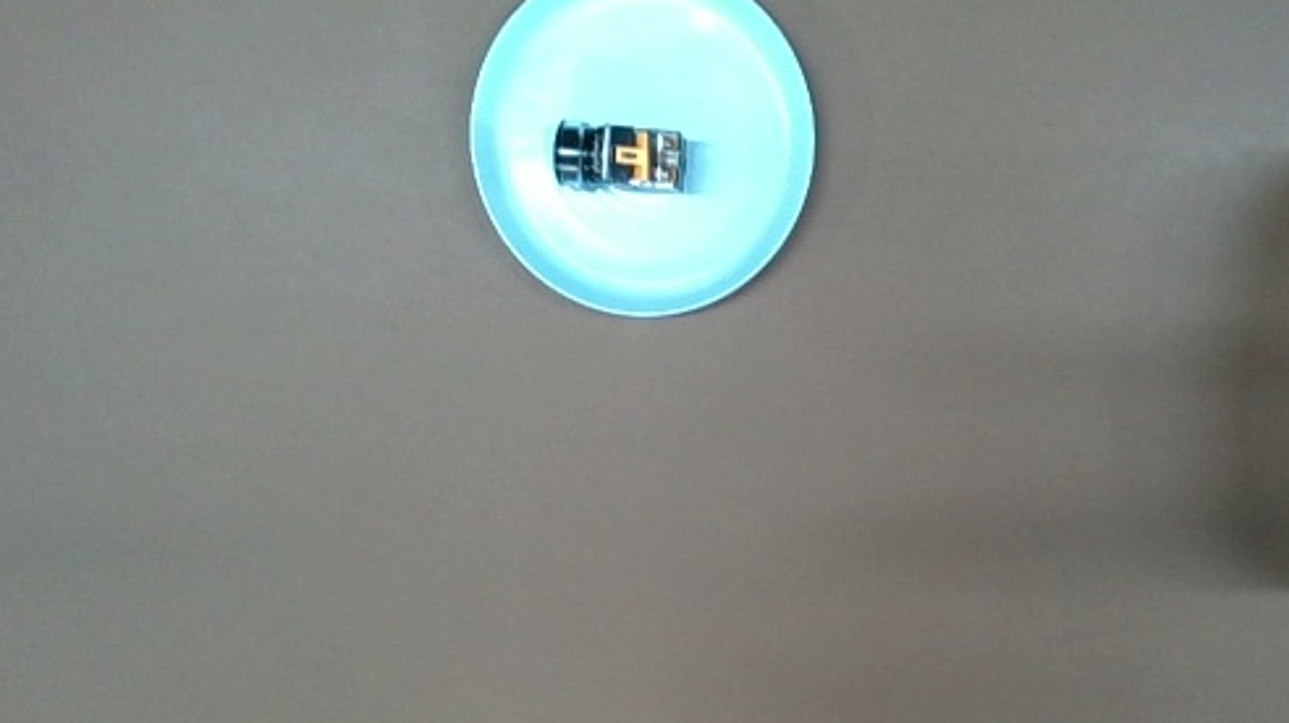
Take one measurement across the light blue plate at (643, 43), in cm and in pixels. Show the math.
True size ≈ 18.3 cm
Edges: (472, 136), (813, 136)
Size in pixels = 813 - 472 = 341 px
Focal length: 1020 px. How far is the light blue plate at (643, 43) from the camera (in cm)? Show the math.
Depth = focal length × true size / size in pixels = 1020 × 18.3 / 341 = 54.7 cm
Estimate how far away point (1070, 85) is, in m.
0.554
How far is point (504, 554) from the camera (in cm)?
61.2
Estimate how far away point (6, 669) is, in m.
0.628
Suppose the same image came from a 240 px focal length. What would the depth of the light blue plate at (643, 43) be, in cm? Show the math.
Depth = focal length × true size / size in pixels = 240 × 18.3 / 341 = 12.9 cm
